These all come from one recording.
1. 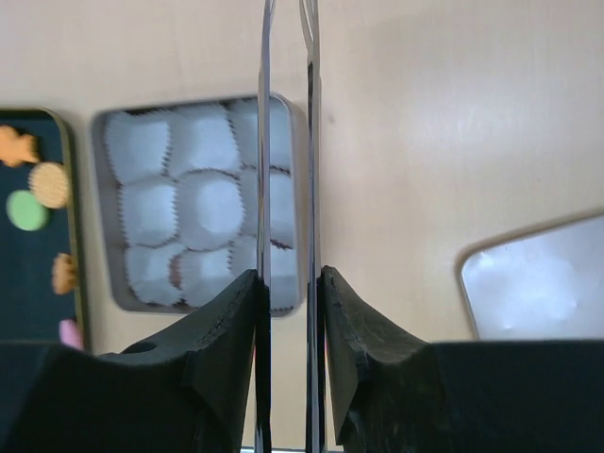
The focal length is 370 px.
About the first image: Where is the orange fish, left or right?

left

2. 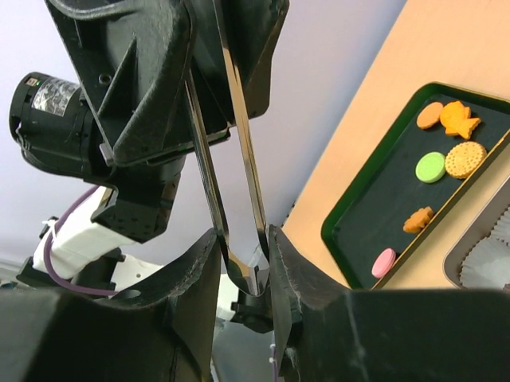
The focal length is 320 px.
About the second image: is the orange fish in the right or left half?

right

